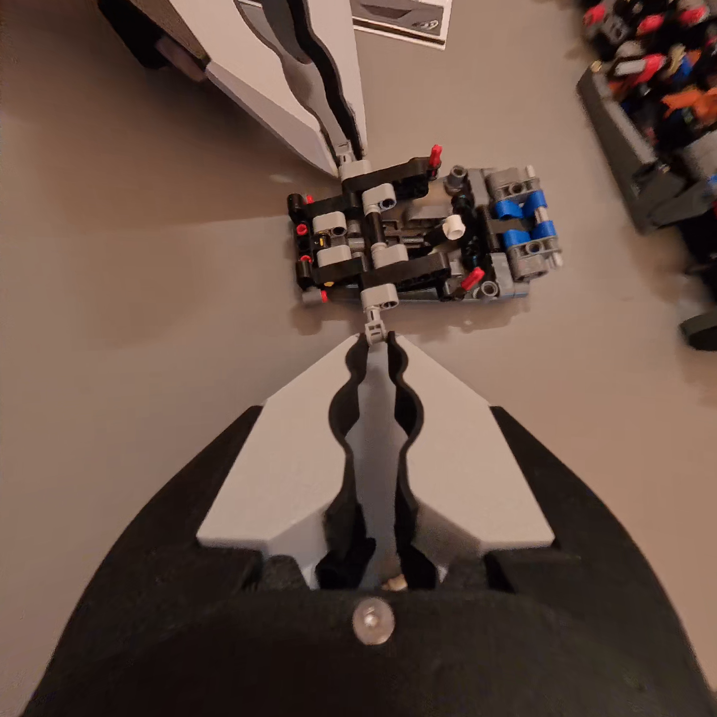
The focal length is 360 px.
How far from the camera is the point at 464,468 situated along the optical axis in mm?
75

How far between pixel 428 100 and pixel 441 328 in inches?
5.29

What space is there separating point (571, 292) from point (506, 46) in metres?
0.16

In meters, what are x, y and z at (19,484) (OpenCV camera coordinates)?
(-0.136, 0.051, 0.151)

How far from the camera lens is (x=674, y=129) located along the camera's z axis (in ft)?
0.61

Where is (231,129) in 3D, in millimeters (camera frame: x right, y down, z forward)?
(-65, -119, 196)

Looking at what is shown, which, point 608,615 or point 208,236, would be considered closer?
point 608,615

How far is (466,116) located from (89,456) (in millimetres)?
254

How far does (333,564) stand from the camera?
149mm

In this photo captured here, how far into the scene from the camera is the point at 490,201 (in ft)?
0.56

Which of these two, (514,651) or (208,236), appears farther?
(208,236)

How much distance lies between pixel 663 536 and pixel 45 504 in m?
0.27

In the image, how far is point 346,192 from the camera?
0.546 ft

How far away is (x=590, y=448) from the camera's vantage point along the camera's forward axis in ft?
0.54

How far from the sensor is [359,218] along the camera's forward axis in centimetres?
17.0

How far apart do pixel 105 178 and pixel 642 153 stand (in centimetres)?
27.2

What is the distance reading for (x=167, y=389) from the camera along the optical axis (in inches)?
6.43

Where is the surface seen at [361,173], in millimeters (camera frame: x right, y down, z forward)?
(2, -85, 170)

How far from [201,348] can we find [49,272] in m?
0.08

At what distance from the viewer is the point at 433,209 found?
0.575 feet
